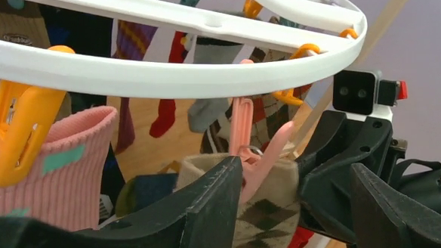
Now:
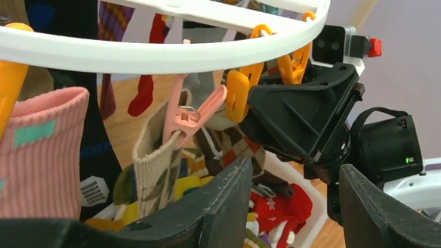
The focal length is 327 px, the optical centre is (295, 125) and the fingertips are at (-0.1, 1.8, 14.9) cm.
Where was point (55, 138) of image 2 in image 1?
[82, 162]
